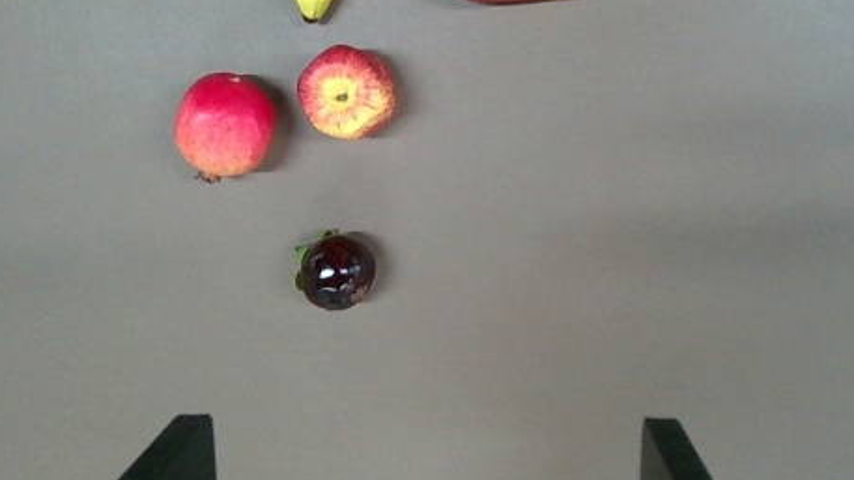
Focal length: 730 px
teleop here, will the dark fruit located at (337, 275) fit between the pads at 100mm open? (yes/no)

Yes.

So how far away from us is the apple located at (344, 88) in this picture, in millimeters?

Its depth is about 526mm.

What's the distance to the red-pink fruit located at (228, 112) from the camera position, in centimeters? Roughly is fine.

The camera is 53cm from the red-pink fruit located at (228, 112).

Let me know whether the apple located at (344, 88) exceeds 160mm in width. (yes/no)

No.

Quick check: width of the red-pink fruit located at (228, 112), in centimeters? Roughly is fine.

Close to 7cm.

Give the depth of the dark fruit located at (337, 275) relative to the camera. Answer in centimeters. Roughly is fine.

That's 57cm.

